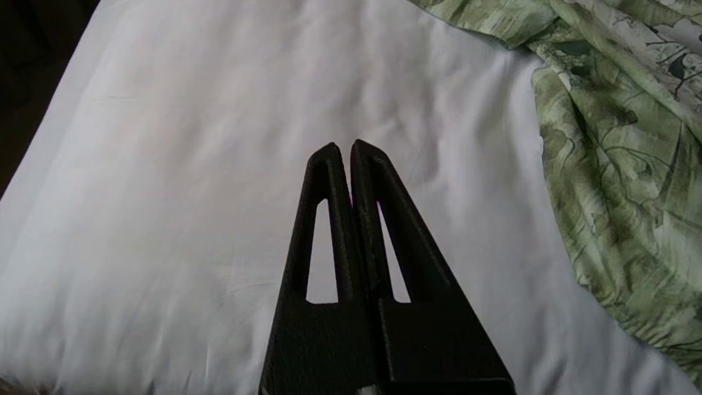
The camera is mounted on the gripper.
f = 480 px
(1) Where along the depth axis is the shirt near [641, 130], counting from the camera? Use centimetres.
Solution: 36.3
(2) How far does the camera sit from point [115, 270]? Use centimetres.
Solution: 31.1
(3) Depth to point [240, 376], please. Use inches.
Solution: 11.4
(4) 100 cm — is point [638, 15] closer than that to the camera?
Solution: Yes.
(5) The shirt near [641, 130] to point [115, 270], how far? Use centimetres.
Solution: 38.4
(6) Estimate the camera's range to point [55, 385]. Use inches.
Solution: 11.7
